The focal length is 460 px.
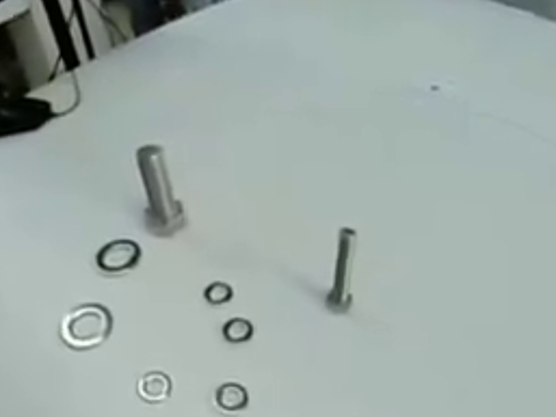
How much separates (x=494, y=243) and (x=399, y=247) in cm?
8.0

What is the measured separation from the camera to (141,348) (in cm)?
25.7

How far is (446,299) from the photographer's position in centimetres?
28.5

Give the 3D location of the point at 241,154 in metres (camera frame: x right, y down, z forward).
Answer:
(-0.032, -0.049, 0.414)

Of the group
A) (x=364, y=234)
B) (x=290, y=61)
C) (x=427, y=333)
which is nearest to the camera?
(x=427, y=333)

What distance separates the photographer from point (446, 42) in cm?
65.1

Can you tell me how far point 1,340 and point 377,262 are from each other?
0.864 feet

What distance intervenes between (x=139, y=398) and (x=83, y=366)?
1.77 inches

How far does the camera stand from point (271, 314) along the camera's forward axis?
0.277 m

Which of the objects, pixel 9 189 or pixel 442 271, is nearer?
pixel 442 271

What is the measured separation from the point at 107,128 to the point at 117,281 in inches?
9.30

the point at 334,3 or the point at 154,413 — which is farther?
the point at 334,3

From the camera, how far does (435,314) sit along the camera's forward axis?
0.906ft

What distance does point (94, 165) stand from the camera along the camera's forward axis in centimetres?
41.8

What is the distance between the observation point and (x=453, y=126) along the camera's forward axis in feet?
1.486

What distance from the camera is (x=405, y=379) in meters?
0.242

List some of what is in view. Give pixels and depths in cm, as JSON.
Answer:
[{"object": "large upright bolt", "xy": [161, 189], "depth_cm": 31.7}, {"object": "thin small bolt", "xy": [345, 266], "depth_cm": 25.6}]

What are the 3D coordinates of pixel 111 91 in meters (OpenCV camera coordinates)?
(-0.205, -0.155, 0.551)
